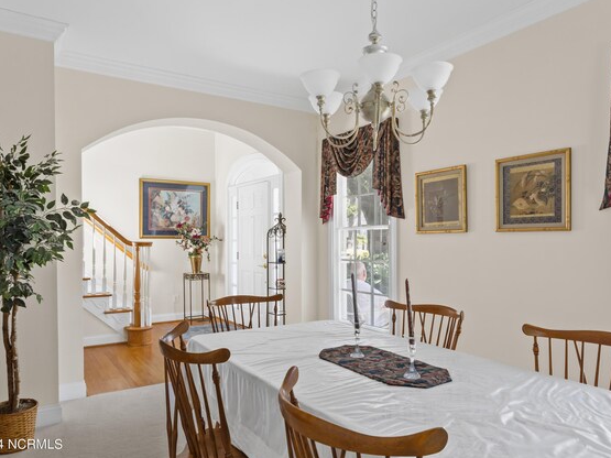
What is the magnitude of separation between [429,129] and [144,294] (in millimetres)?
4144

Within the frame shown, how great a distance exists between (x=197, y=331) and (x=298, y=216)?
2375mm

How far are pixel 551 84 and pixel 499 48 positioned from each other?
0.53 meters

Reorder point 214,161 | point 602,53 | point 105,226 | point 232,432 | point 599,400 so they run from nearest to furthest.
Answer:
point 599,400
point 232,432
point 602,53
point 105,226
point 214,161

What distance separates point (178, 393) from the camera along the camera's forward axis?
1.79 m

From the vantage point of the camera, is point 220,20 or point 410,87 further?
point 410,87

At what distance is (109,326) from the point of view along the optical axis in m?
5.85

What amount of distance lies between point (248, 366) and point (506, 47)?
2774mm

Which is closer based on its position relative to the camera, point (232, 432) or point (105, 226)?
point (232, 432)

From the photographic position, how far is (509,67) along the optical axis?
3163mm

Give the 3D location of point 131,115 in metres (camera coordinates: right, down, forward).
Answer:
(-1.55, -1.01, 4.08)

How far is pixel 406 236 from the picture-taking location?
3999 millimetres

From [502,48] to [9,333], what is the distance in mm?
3958

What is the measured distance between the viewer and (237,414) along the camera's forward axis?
201cm

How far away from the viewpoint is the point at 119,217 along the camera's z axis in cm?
689

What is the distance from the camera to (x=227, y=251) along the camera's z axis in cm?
735

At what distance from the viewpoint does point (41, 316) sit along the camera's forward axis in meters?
3.29

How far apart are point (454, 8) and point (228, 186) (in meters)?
4.98

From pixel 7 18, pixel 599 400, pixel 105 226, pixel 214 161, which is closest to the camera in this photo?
pixel 599 400

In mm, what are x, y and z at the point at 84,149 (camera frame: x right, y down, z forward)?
(-1893, -683, 3933)

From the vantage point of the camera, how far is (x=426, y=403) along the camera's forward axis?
1.60m

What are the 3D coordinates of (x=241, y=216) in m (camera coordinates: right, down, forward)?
(-0.98, -0.20, 7.05)

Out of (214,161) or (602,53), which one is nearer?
(602,53)
